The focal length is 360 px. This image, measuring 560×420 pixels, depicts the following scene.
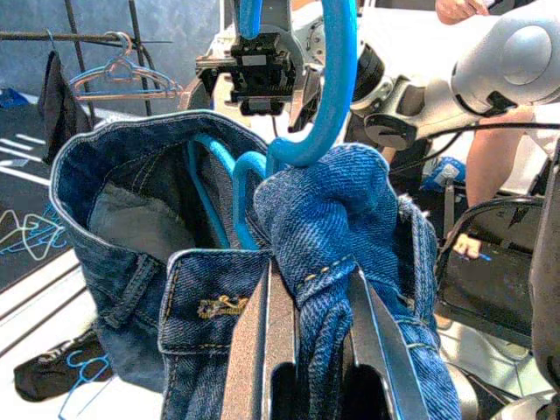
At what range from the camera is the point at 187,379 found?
11.2cm

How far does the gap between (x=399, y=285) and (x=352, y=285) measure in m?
0.036

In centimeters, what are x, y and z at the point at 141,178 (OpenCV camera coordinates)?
(-8.7, -1.9, 21.9)

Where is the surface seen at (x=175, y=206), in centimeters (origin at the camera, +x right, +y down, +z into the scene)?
(-7.1, -0.1, 23.5)

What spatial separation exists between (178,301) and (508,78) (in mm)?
290

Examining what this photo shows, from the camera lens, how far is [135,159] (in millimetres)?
213

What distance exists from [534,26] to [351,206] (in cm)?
26.0

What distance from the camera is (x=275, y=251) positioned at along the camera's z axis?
0.089 m

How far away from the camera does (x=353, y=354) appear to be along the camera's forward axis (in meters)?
0.066

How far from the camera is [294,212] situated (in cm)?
8.5

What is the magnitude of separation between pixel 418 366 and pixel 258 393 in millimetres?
44

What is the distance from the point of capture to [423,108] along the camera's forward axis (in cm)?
35.5

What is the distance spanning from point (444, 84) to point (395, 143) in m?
0.079

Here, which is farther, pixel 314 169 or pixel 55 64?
pixel 55 64

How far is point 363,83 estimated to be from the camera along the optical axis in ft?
1.140

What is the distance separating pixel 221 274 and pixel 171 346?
27 mm

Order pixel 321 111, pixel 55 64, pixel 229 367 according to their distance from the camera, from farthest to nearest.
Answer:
pixel 55 64, pixel 321 111, pixel 229 367

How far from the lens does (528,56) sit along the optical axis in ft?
0.835

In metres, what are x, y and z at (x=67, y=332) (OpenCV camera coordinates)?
(-0.646, 0.375, 1.065)

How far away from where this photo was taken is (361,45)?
31.9 centimetres

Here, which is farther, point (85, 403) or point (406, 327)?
point (85, 403)

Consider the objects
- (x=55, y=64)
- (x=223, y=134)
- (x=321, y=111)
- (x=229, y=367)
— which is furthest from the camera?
(x=55, y=64)

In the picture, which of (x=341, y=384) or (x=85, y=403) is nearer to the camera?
(x=341, y=384)
